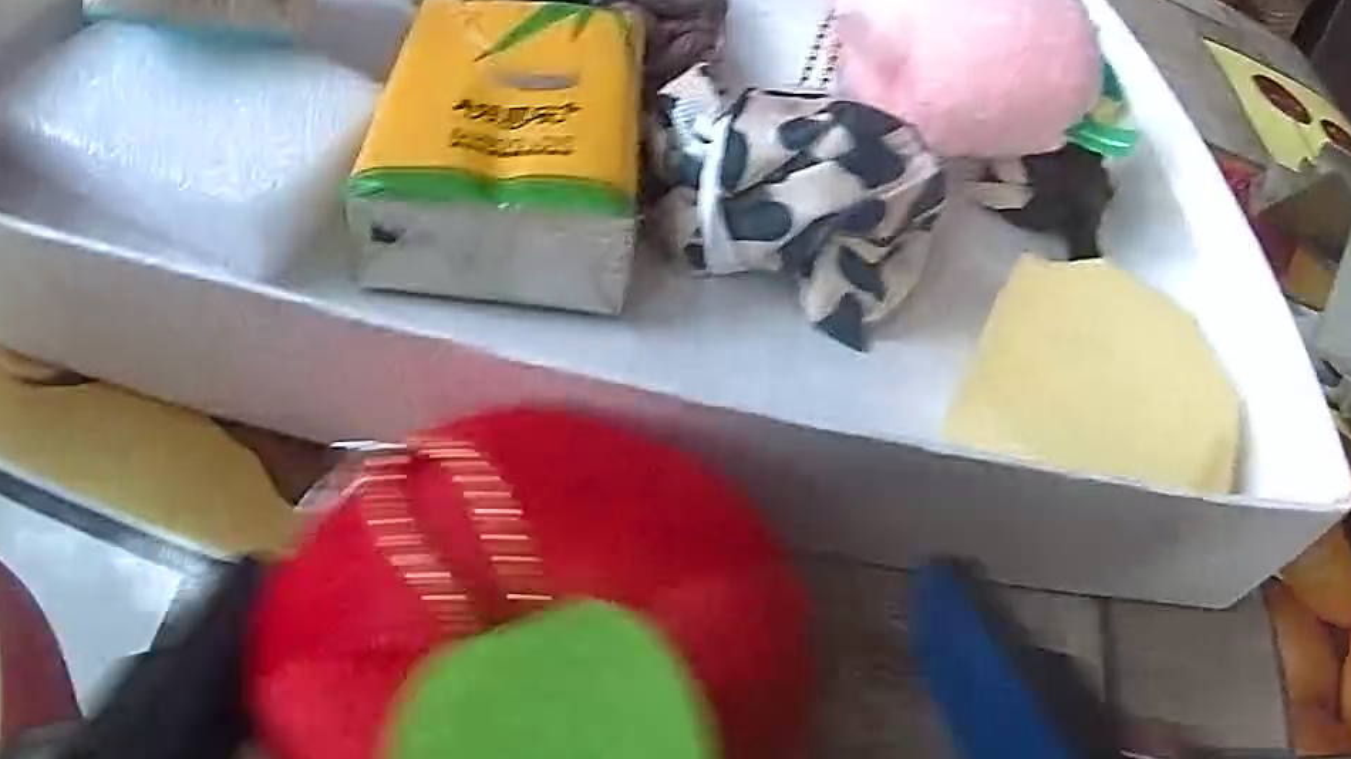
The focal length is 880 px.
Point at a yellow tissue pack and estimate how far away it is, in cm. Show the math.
Location: (499, 137)
Opposite edges: (364, 136), (638, 164)
Apparent span = √((638 - 364)² + (164 - 136)²) = 275 px
Actual span ≈ 5.1 cm
Depth = focal length · actual span / apparent span = 880 · 5.1 / 275 = 16.3 cm
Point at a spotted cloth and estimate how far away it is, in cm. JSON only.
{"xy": [795, 201], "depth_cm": 15.8}
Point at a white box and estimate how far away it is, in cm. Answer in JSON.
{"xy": [329, 343], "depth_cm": 11.5}
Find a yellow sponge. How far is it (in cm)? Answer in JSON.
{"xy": [1094, 378], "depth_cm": 14.6}
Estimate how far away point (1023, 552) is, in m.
0.130
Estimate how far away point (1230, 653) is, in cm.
14.0
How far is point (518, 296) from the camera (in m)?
0.162
